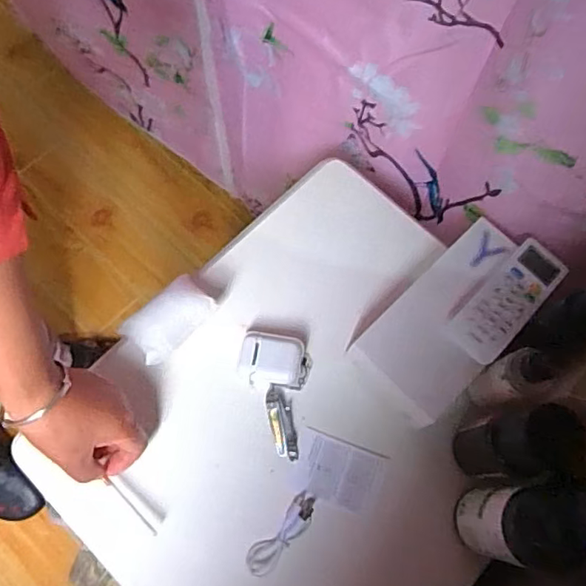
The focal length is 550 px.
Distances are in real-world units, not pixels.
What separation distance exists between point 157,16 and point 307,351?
1.785ft

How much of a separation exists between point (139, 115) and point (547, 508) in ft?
3.23

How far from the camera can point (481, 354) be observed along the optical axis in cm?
45.9

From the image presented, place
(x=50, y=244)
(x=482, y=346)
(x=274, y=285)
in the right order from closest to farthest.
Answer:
(x=482, y=346)
(x=274, y=285)
(x=50, y=244)

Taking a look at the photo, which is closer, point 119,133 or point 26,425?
point 26,425

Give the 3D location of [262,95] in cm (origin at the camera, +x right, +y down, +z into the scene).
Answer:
(-4.1, -26.2, 72.5)

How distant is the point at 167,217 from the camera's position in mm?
1103

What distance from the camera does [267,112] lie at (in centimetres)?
74.6

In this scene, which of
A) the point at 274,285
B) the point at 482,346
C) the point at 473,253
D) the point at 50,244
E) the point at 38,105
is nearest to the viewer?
the point at 482,346

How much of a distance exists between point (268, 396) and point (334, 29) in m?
0.35

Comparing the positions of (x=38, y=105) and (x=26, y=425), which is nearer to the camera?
(x=26, y=425)

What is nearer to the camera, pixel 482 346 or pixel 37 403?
pixel 37 403

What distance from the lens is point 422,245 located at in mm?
576

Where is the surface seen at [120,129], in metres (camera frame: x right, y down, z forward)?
(-0.374, -0.355, 1.186)

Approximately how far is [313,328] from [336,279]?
2.33 inches

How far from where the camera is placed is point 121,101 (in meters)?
1.07

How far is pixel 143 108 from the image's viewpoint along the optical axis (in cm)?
104.0

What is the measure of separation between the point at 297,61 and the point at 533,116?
0.912 ft

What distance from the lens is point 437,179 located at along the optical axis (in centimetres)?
59.3

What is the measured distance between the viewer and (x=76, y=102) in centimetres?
121.7

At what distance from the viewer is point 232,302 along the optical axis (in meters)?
0.54

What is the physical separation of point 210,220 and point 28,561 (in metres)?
0.67

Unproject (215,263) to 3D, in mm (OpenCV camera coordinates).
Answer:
(-78, -30, 555)
